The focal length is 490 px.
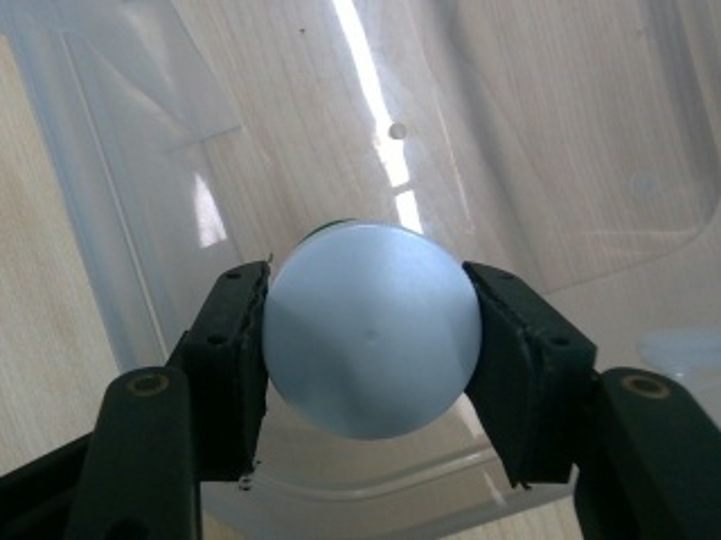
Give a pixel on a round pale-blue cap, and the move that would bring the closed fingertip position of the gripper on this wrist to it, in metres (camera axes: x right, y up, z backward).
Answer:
[370,329], offset (0.002, -0.004, 0.027)

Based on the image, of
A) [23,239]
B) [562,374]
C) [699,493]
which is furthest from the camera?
[23,239]

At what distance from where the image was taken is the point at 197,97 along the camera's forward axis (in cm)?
16.9

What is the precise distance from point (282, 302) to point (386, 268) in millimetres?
19

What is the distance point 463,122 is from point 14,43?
161mm

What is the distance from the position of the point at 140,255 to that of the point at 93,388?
2.04 inches

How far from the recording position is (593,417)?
7.1 cm

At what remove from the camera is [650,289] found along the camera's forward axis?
0.618ft

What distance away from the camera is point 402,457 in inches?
7.25

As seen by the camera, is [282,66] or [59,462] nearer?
[59,462]

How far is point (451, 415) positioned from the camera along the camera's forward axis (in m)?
0.183

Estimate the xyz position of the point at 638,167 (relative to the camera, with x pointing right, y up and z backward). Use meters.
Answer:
(0.100, 0.037, -0.185)

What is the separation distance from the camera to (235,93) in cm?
17.0

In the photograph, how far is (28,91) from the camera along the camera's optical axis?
16.3 cm

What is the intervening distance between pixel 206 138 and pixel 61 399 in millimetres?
109

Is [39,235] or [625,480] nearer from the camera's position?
[625,480]

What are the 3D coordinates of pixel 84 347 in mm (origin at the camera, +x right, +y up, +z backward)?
(-100, -28, -170)

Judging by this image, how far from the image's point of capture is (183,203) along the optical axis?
17.0 centimetres
